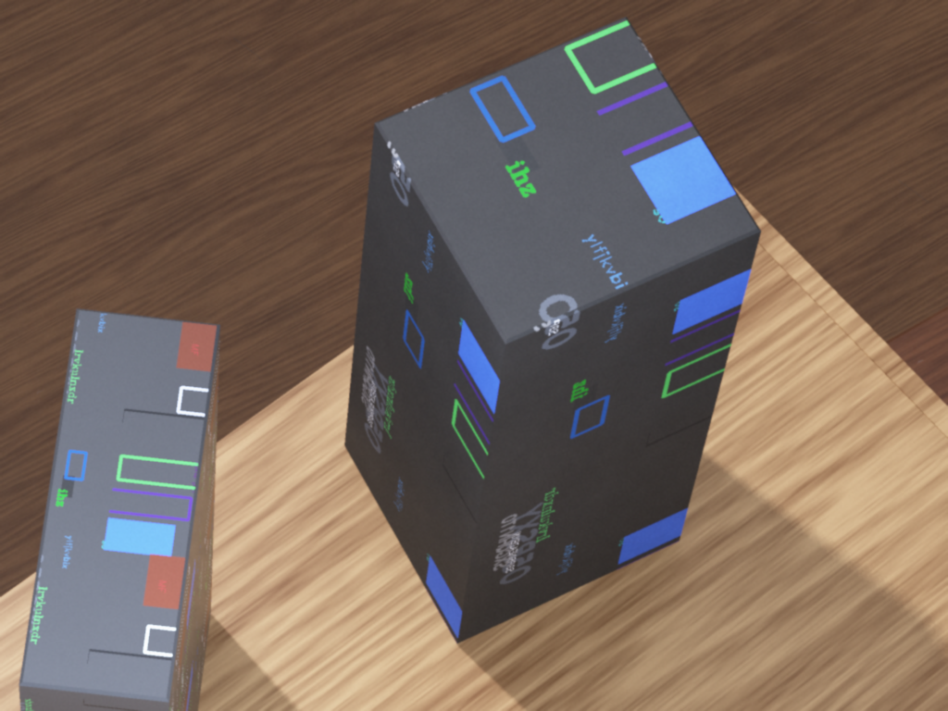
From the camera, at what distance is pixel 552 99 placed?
1.079m

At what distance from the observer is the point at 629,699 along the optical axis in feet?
3.962

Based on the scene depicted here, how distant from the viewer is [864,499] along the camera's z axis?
4.075 feet

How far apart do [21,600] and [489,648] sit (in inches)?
5.29

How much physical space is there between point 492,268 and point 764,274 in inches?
9.23

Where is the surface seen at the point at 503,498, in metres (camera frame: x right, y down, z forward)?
(0.008, 0.038, 1.133)

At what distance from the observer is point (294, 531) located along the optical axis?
1225 mm

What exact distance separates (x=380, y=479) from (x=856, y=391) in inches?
5.89

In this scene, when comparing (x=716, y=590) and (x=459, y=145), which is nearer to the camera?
(x=459, y=145)

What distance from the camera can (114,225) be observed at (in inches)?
107.32

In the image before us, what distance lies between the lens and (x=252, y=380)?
268.1 cm

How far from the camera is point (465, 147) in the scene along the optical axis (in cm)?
107.1

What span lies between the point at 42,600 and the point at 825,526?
303 mm

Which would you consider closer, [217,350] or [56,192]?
[217,350]

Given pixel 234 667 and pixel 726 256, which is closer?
pixel 726 256

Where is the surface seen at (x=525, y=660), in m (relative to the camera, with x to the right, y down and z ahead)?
(0.015, 0.087, 1.211)

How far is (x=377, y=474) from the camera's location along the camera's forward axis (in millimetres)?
1216
